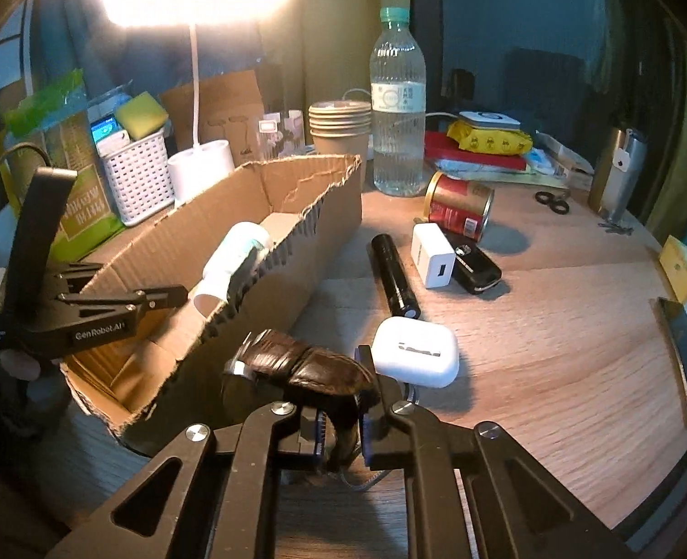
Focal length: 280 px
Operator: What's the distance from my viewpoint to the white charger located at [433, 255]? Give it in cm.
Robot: Approximately 19.7 centimetres.
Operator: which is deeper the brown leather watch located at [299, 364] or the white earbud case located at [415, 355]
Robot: I'd go with the white earbud case.
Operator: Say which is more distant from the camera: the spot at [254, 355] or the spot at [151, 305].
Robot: Looks like the spot at [151, 305].
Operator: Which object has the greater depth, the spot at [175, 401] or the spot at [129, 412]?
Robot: It would be the spot at [129, 412].
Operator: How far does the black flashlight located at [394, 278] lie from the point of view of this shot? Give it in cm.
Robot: About 20.4 centimetres from the camera.
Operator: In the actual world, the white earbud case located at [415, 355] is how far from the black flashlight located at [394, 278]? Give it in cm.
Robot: roughly 7.2 centimetres
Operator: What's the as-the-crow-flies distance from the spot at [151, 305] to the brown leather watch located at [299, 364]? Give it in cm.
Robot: It comes to 15.4 centimetres.
